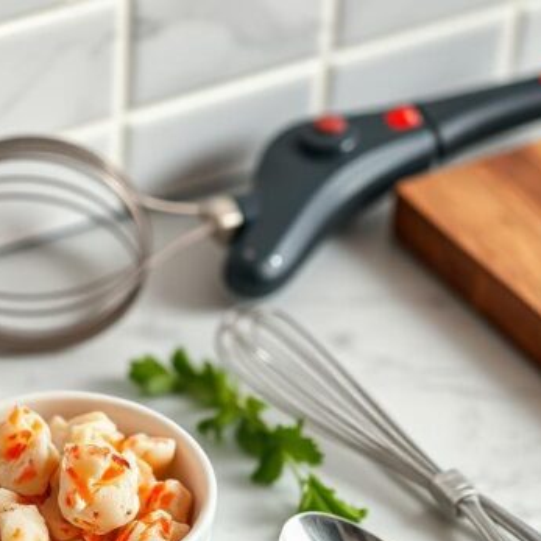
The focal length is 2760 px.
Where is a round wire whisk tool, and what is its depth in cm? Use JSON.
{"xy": [103, 234], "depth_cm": 115.3}
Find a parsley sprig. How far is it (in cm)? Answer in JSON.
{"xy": [245, 429], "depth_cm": 104.2}
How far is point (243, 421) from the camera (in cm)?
104.4
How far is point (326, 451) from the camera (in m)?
1.05
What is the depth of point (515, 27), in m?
1.20
